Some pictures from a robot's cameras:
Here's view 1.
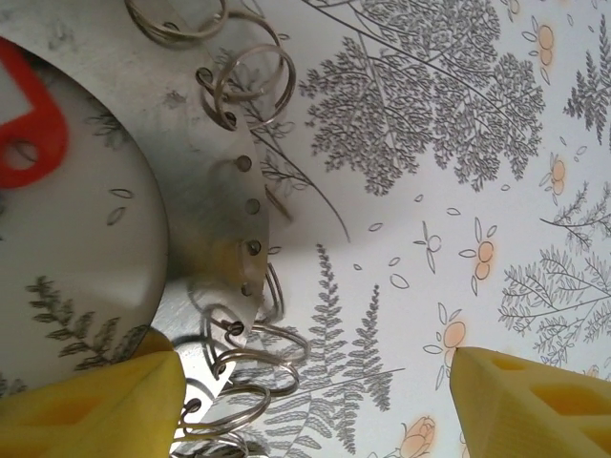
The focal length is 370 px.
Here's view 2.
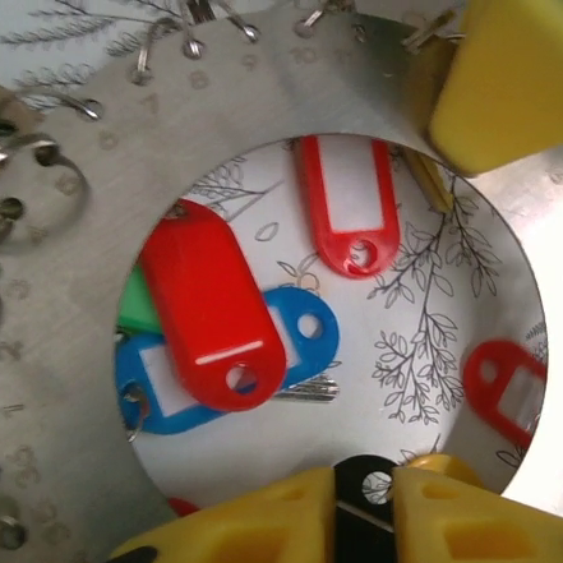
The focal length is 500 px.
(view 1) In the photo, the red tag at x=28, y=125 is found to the left of the gripper.
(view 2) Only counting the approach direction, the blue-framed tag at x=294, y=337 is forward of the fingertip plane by 2.7 cm.
